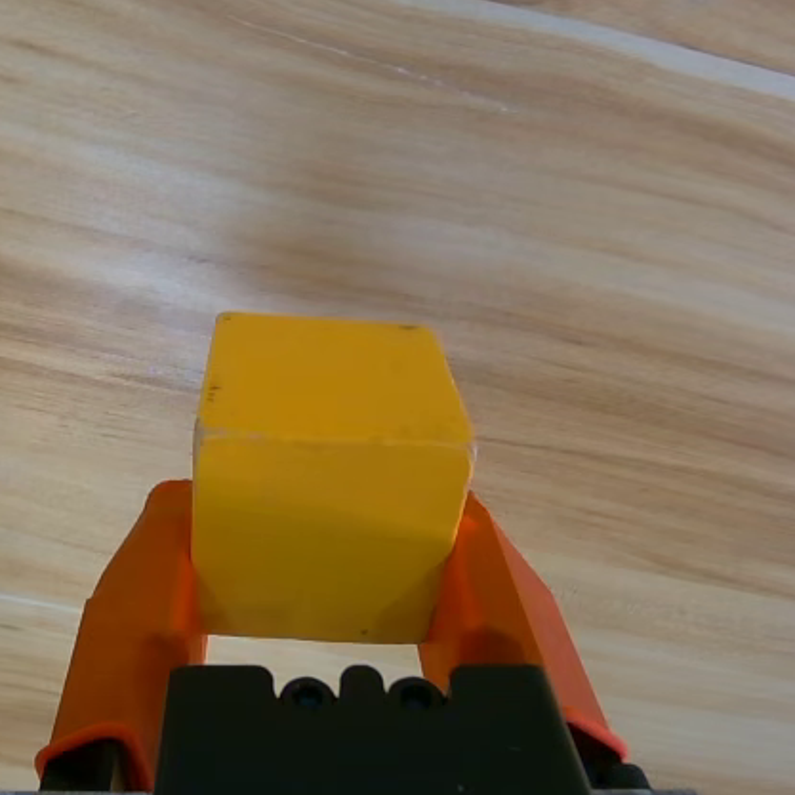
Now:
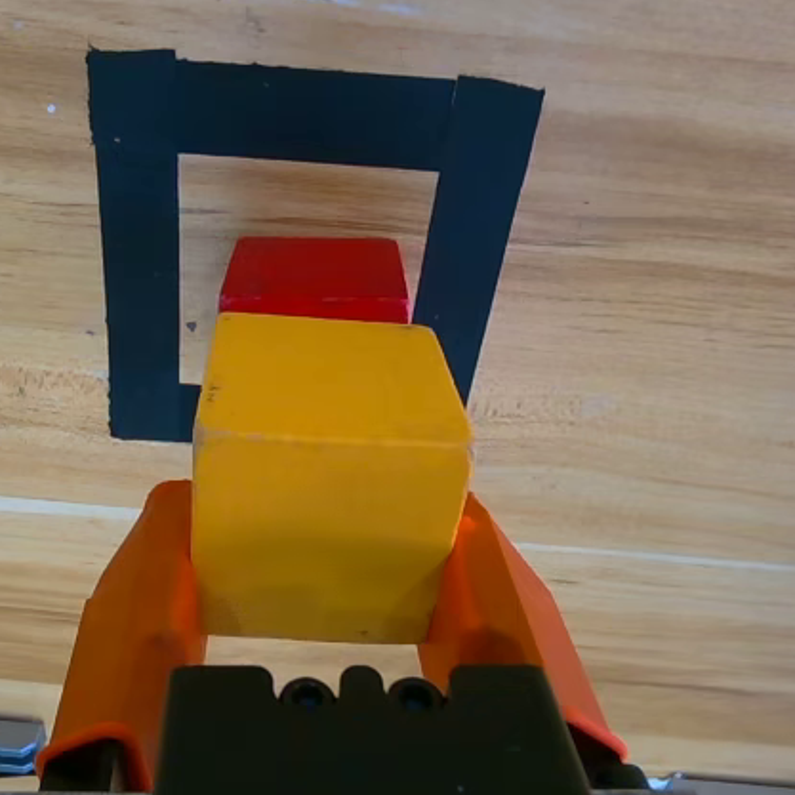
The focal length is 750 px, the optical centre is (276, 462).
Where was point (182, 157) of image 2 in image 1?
out of view
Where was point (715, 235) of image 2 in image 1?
[42, 341]
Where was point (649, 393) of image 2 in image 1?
[28, 465]
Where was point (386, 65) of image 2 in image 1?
out of view
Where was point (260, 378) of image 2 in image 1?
moved
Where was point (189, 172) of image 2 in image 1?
out of view
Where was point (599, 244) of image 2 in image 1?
out of view
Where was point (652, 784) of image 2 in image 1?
out of view
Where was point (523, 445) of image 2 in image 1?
out of view
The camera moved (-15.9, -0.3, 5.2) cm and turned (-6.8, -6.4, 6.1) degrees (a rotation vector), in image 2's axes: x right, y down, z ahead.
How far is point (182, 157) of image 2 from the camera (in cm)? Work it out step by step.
In image 1: out of view, so can't triangulate
Estimated depth ≈ 17.8 cm
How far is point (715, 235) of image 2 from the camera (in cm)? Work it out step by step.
In image 1: (42, 341)
Lens distortion: small
With the camera's turn undone = (42, 341) rotated by (6.8, 6.4, -6.1) degrees = (111, 274)
Parallax in x = 111 - 715 = -604 px
Pixels from centre = 111 - 276 = -165 px
Depth = (focal length · move right - pixels from centre · move ahead) / parallax = (750 · (-15.9) - (-165) · 5.2) / (-604) = (-11925 - (-858)) / (-604) = -11067 / (-604) = 18.3 cm
